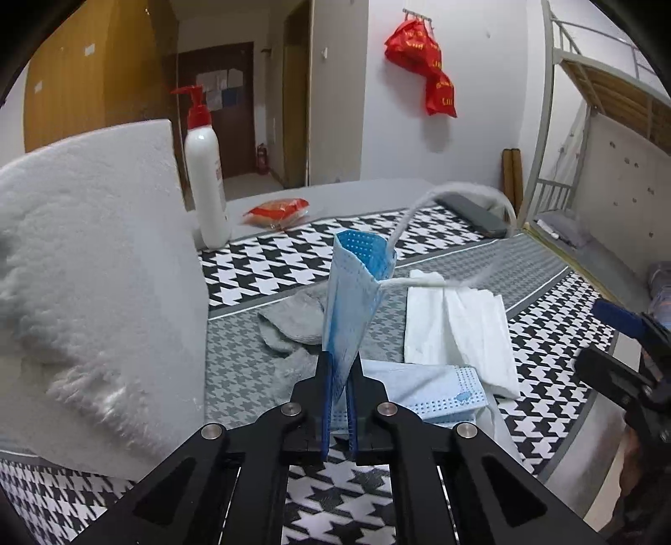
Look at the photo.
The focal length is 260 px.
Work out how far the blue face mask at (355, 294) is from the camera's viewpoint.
Judging by eye, the blue face mask at (355, 294) is 86 millimetres from the camera.
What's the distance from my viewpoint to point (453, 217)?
From the viewpoint of this photo, point (453, 217) is 385 millimetres away.
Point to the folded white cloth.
(457, 330)
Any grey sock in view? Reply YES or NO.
YES
